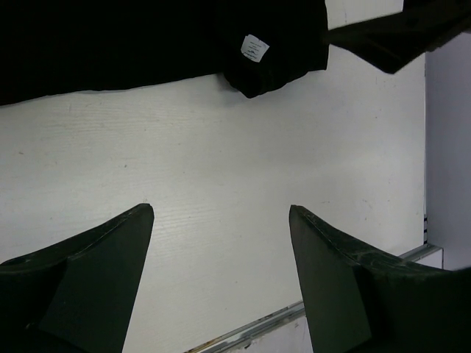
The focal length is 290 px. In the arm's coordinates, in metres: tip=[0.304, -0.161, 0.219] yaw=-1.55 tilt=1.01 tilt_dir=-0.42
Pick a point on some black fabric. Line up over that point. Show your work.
Black fabric: pixel (62, 47)
Spot straight below the gripper: (124, 192)
Offset right in the picture ≈ -0.061 m
Offset up in the picture ≈ 0.140 m
Picture right, in the arm's axes = (cos(yaw), sin(yaw)) = (cos(-1.55), sin(-1.55)) = (0.021, -1.000)
Picture up, in the arm's axes = (-sin(yaw), cos(yaw)) = (1.000, 0.021)
Move = offset right * picture right + offset up * picture up = -0.061 * (0.021, -1.000) + 0.140 * (1.000, 0.021) = (0.139, 0.064) m
New position = tip + move = (0.304, -0.161) + (0.139, 0.064) = (0.443, -0.097) m
Length of the move = sqrt(0.139^2 + 0.064^2) = 0.153 m
Lined up before the move (within 0.02 m)? 0.153 >= 0.02, so no
